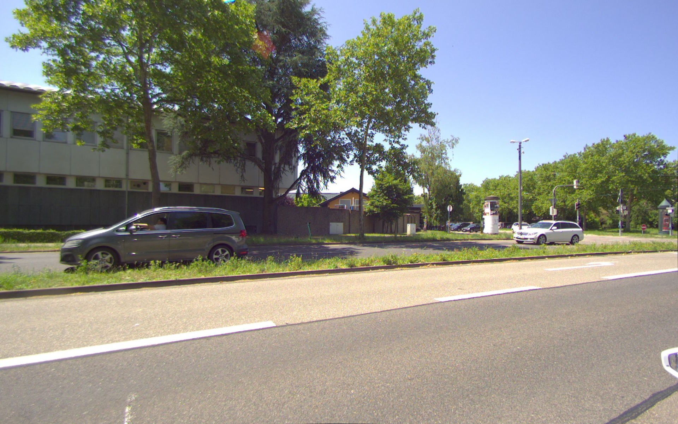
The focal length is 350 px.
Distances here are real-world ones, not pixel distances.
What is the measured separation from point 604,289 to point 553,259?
17.5 ft

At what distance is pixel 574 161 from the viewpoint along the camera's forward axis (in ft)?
230

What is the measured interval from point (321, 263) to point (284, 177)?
2009 centimetres

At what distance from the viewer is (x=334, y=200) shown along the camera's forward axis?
215 feet

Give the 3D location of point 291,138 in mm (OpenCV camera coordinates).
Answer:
(-3164, -4593, 21876)

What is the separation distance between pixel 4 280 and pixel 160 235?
3395 millimetres

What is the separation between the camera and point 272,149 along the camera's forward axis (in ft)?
93.2

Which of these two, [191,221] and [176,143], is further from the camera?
[176,143]

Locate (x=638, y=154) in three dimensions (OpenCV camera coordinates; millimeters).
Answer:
(49397, -9650, 57883)

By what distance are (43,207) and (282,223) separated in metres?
15.6

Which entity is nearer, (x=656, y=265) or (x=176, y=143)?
(x=656, y=265)

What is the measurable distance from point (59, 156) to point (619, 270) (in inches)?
1119

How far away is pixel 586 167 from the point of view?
6033 cm

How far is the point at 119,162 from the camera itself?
23138 mm

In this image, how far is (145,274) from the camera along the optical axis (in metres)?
7.54

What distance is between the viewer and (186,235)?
32.2 ft

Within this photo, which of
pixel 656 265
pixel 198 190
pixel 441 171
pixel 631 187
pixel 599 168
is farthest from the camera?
pixel 599 168

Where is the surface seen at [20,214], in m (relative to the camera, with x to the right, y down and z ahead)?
(-19.45, 0.00, 21.06)

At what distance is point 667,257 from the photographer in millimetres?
13624

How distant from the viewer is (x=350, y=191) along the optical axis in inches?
2581

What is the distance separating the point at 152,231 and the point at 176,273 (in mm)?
2492

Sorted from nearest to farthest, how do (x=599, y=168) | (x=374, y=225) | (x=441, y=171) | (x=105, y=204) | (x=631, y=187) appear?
1. (x=105, y=204)
2. (x=374, y=225)
3. (x=441, y=171)
4. (x=631, y=187)
5. (x=599, y=168)

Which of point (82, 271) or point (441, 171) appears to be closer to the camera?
point (82, 271)
